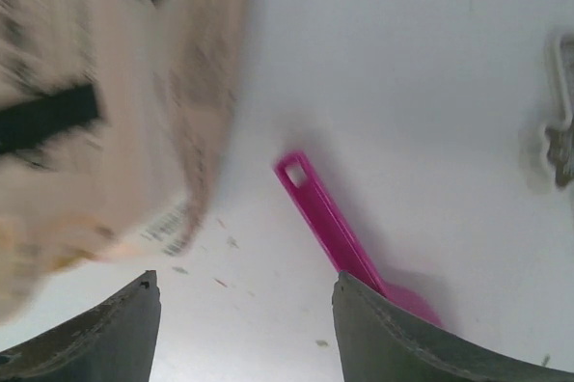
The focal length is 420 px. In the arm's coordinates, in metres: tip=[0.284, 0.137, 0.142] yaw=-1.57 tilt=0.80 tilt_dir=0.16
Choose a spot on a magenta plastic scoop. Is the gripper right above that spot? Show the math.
Magenta plastic scoop: pixel (297, 174)
Spot straight below the gripper: (282, 235)
Offset right in the image ~ 0.011 m
Offset up in the image ~ 0.042 m
Image right, in the arm's axes = (cos(yaw), sin(yaw)) = (cos(-1.57), sin(-1.57)) = (0.001, -1.000)
Image up, in the arm's axes = (-sin(yaw), cos(yaw)) = (1.000, 0.001)
Move = offset right * image right + offset up * image up = 0.011 * (0.001, -1.000) + 0.042 * (1.000, 0.001) = (0.042, -0.011) m
New position = tip + move = (0.284, 0.137) + (0.042, -0.011) = (0.326, 0.126) m
Length of the move = sqrt(0.042**2 + (-0.011)**2) = 0.043 m
Lined up (within 0.02 m)? 0.043 >= 0.02, so no
